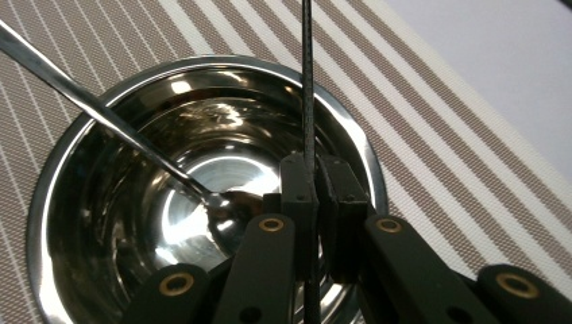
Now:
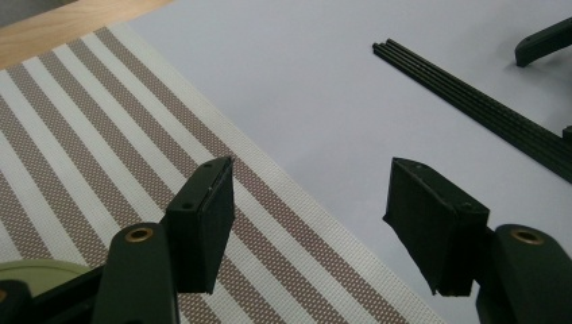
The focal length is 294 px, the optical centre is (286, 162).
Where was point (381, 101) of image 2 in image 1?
[528, 16]
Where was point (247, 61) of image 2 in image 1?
out of view
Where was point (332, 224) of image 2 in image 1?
[482, 105]
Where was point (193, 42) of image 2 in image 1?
out of view
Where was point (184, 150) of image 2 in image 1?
[355, 27]
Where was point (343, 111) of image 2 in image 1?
[492, 19]
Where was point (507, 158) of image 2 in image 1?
out of view
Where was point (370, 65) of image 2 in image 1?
out of view
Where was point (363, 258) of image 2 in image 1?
[508, 134]
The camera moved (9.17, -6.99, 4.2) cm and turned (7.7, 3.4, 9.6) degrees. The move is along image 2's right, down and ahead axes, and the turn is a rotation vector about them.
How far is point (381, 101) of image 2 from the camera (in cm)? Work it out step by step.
Same point in image 1: (528, 16)
Lens distortion: small
Without the rotation = (528, 16) rotated by (-7.7, -3.4, -9.6) degrees = (465, 35)
Disparity in x = 465 - 381 = 84 px
Pixels from centre = 465 - 286 = 179 px
Depth = (focal length · move right - pixels from centre · move ahead) / disparity = (294 · 9.17 - 179 · 4.2) / 84 = (2695.98 - 751.8) / 84 = 1944.18 / 84 = 23.1 cm
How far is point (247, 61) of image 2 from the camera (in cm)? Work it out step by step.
Same point in image 1: out of view, so can't triangulate
Depth ≈ 23.8 cm
